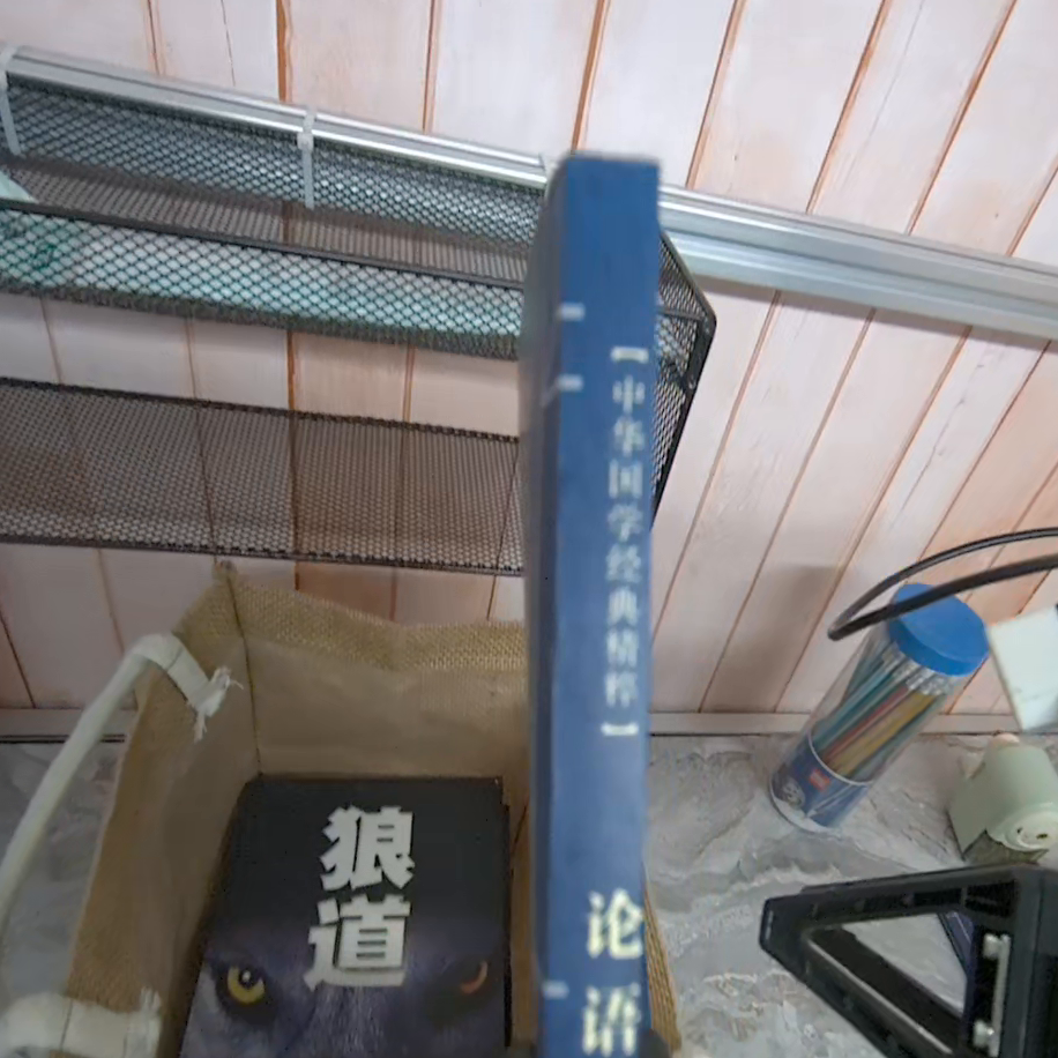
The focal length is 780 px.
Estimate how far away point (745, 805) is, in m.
0.621
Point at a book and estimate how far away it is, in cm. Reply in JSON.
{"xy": [344, 1037], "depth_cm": 35.8}
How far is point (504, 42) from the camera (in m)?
0.362
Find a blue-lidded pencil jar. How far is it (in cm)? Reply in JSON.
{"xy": [922, 653], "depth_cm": 48.8}
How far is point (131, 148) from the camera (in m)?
0.325
